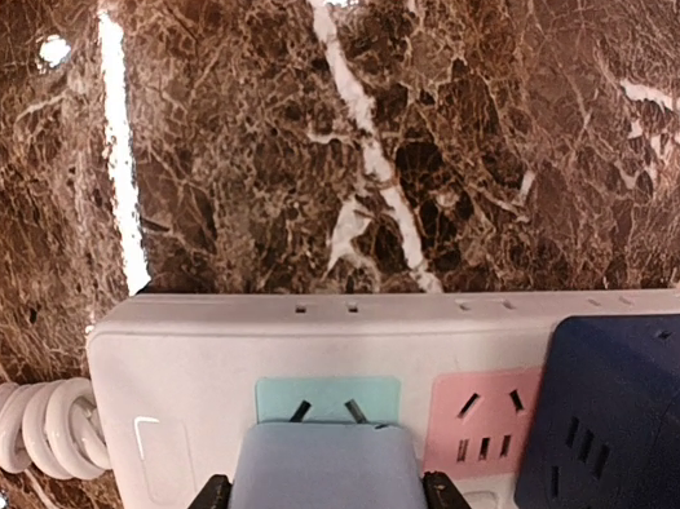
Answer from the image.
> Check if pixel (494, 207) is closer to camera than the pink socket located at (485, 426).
no
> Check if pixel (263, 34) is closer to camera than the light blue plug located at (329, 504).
no
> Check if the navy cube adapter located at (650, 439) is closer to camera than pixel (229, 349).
yes
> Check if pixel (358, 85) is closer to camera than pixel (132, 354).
no
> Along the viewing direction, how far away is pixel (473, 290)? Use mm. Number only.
129
